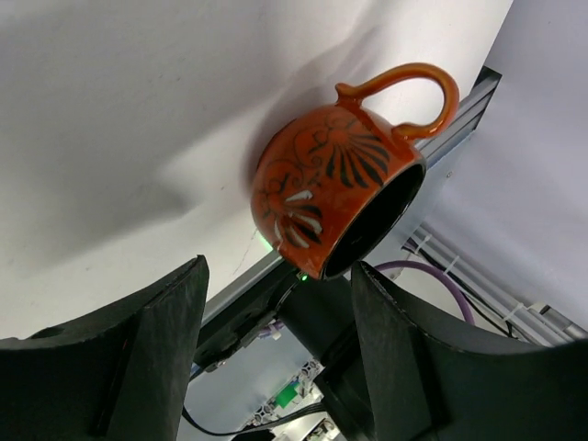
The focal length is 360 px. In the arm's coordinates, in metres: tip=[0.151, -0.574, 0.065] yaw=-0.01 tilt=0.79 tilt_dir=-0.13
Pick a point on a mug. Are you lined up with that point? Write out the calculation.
Mug: pixel (312, 193)
Going straight down, the gripper lands at: (209, 201)
Error right in the picture ≈ 0.024 m
Error up in the picture ≈ 0.022 m
Picture right, in the arm's axes = (cos(yaw), sin(yaw)) = (cos(-0.01), sin(-0.01)) = (1.000, -0.010)
Picture up, in the arm's axes = (-sin(yaw), cos(yaw)) = (0.010, 1.000)
Move = error right · picture right + error up · picture up = 0.024 · (1.000, -0.010) + 0.022 · (0.010, 1.000) = (0.024, 0.022) m
New position = tip + move = (0.151, -0.574) + (0.024, 0.022) = (0.175, -0.552) m
Length of the move = √(0.024² + 0.022²) = 0.033 m
Lined up (within 0.02 m)? 0.033 ≥ 0.02, so no
